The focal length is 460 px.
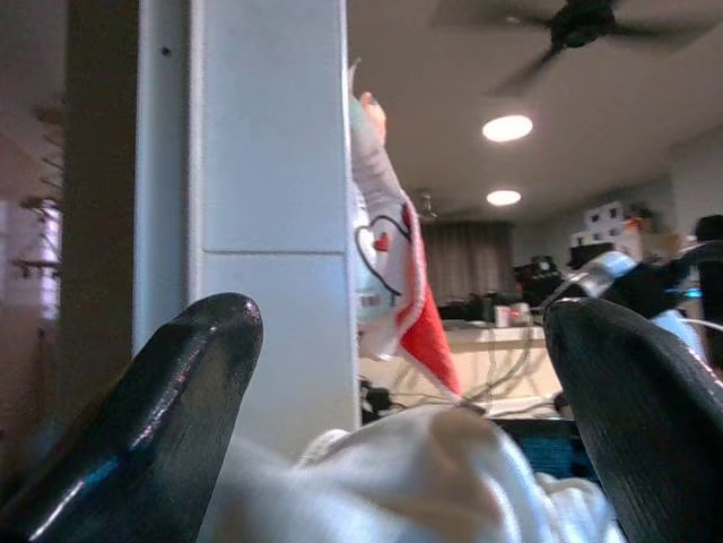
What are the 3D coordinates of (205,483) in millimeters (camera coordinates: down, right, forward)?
(36, -27, 76)

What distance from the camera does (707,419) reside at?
6.0 centimetres

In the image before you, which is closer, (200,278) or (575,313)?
(575,313)

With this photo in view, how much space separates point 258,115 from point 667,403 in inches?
17.00

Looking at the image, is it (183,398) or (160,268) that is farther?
(160,268)

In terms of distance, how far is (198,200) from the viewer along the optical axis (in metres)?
0.41

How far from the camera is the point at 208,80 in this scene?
43.5 centimetres

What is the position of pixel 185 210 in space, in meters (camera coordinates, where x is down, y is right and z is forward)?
(-0.054, -0.163, 0.415)

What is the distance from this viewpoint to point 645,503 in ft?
0.23

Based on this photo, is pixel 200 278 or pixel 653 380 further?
pixel 200 278

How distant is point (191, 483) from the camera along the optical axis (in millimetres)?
70

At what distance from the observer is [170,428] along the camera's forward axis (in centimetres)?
6.2

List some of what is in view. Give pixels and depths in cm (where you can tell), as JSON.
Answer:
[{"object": "ceiling fan", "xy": [581, 24]}, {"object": "white pillar", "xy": [270, 203], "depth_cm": 42.8}, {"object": "hanging patterned cloth", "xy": [391, 272]}]

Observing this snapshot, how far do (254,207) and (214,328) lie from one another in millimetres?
363

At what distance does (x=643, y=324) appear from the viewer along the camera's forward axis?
0.08 m

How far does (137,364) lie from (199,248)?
1.199 feet

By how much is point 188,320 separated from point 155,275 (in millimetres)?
363

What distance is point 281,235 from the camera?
427 mm
